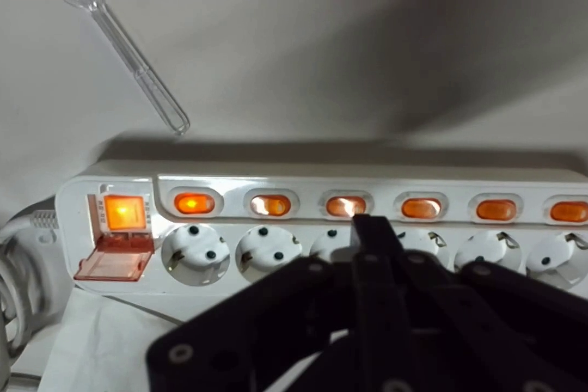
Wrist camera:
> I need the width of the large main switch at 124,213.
0.023 metres
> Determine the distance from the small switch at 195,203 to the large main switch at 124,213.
0.039 metres
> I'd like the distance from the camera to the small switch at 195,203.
0.219 metres
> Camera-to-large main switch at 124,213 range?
0.220 metres
